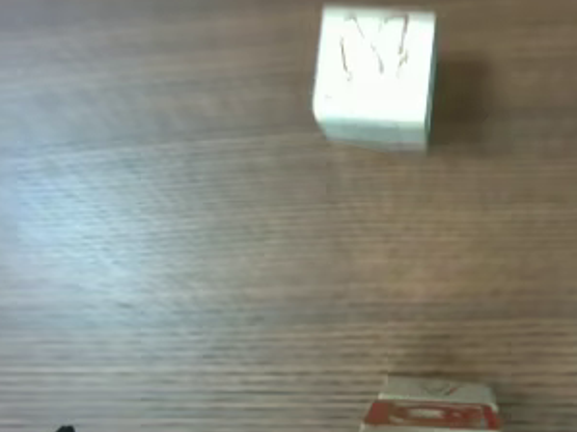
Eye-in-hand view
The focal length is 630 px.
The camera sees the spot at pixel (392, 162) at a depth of 19.3 cm.
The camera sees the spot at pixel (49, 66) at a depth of 22.5 cm.
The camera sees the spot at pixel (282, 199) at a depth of 20.0 cm.
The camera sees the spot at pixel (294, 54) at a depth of 20.4 cm.
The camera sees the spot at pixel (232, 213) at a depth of 20.4 cm.
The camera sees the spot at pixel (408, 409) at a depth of 14.2 cm.
